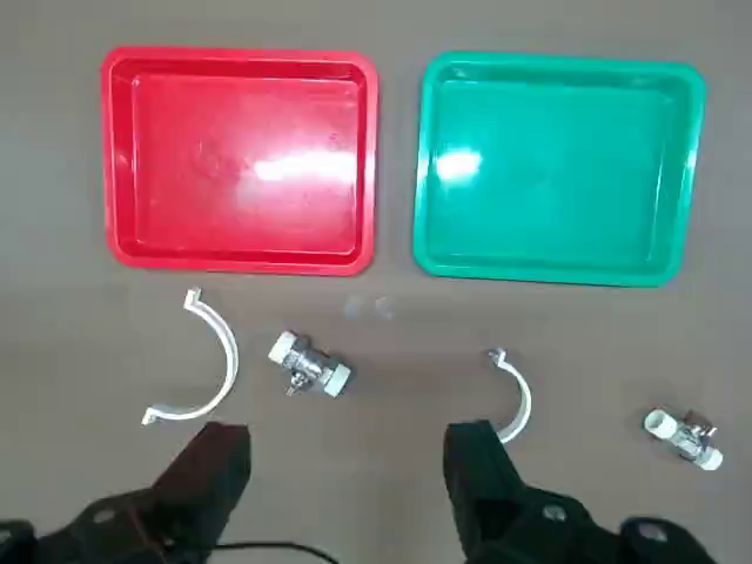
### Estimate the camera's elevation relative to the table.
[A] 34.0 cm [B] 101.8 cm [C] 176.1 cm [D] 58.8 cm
[D]

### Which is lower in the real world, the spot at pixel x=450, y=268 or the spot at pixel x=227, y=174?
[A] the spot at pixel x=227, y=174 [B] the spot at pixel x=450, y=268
[A]

